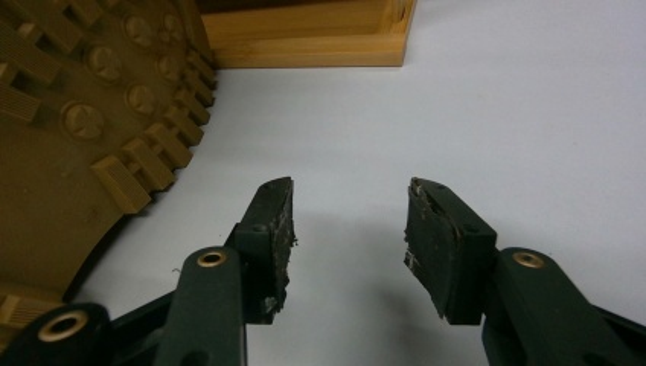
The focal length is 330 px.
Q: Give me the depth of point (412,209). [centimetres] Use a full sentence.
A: Seen from the camera, point (412,209) lies at a depth of 9.5 centimeters.
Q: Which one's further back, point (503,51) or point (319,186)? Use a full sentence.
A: Seen from the camera, of point (503,51) and point (319,186) the further one is point (503,51).
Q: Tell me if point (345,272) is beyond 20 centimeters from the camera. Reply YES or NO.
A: NO
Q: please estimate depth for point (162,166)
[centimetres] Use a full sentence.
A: In this image, the depth of point (162,166) is roughly 17.1 centimeters.
